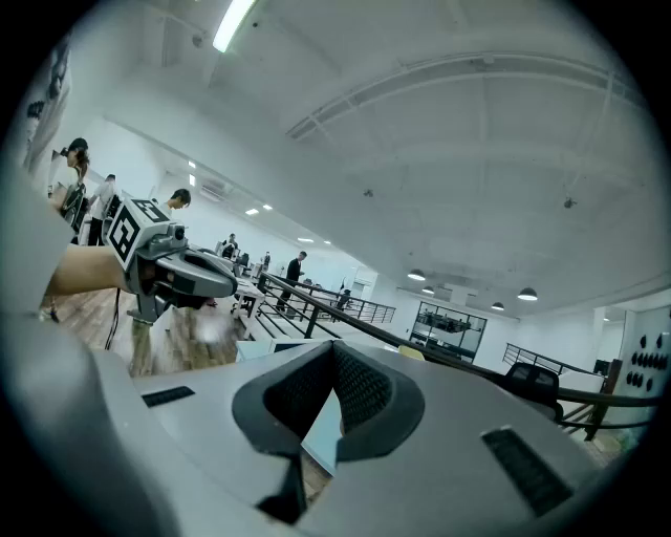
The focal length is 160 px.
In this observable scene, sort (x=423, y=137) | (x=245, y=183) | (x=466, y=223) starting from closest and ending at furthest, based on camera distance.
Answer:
1. (x=423, y=137)
2. (x=245, y=183)
3. (x=466, y=223)

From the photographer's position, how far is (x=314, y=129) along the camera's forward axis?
215.8 cm

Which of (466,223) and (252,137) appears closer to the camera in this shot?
(252,137)

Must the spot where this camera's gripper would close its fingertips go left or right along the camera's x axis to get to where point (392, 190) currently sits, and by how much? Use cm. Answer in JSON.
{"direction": "right", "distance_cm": 126.2}

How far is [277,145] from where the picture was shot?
2331 mm

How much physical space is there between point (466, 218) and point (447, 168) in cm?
140.1

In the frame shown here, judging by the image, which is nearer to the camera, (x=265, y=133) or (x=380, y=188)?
(x=265, y=133)

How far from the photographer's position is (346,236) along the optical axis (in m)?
3.948

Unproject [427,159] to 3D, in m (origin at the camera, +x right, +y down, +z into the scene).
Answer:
(1.527, -1.705, 2.123)

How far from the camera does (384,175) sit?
2863 mm

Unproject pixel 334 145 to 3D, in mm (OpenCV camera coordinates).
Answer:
(1, -2183, 2536)

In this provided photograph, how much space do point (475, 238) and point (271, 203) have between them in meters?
4.711

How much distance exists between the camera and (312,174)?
291.8cm

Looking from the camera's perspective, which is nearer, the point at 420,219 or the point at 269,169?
the point at 269,169

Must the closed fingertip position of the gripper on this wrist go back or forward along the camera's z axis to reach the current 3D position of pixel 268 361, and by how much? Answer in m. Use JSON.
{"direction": "back", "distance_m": 0.035}

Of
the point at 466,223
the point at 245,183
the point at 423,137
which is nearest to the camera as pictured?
the point at 423,137

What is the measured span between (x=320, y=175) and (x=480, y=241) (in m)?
4.170

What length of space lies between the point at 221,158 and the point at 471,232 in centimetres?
524.5

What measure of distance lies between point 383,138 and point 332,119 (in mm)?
853

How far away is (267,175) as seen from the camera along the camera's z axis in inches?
97.18

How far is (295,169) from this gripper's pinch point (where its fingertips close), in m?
3.257

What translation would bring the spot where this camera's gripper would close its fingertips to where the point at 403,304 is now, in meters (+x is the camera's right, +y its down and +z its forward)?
(2.739, 1.624, 5.825)

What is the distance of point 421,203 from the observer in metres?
3.131

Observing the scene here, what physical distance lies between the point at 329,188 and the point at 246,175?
1673 mm

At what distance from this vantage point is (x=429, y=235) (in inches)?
156.87

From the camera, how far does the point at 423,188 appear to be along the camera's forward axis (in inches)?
107.59

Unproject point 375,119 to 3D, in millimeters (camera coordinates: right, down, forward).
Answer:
(602, -2119, 1809)
